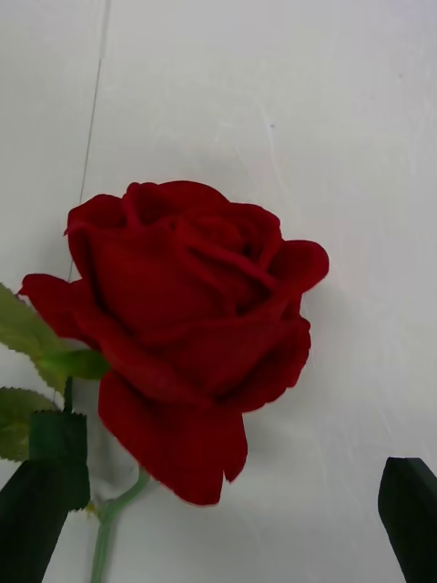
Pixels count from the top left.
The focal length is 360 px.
Query: Is it the case that the point at column 259, row 281 is closer to the camera than the point at column 294, row 416?
A) Yes
B) No
Result: A)
Query: Depth estimate for the point at column 183, row 92, please.
A) 3.7 centimetres
B) 1.9 centimetres
C) 13.7 centimetres
D) 7.1 centimetres
Result: C)
Query: Quick one: depth of the point at column 33, row 295?
A) 10.6 centimetres
B) 15.6 centimetres
Result: A)
